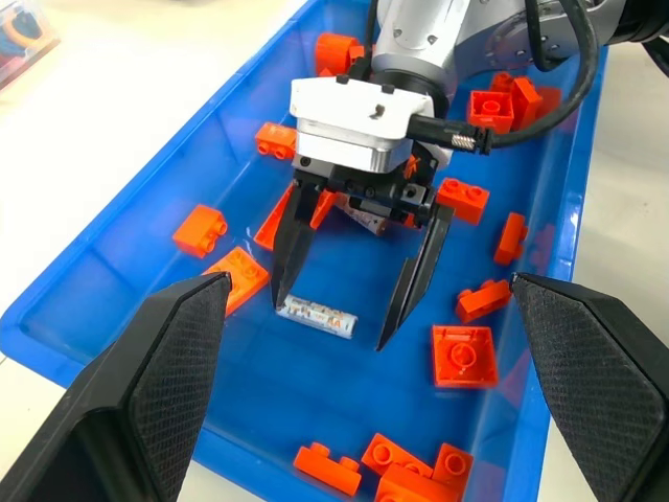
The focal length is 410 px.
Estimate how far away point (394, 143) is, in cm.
15.8
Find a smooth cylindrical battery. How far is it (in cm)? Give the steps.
Location: (317, 313)
Edge pixels: (283, 304), (353, 328)
Span in pixels = √((353 − 283)² + (328 − 304)²) = 74 px
True span ≈ 4.4 cm
Depth = focal length × true span ÷ span in pixels = 410 × 4.4 ÷ 74 = 24.4 cm
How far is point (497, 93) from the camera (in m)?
0.304
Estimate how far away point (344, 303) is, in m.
0.248
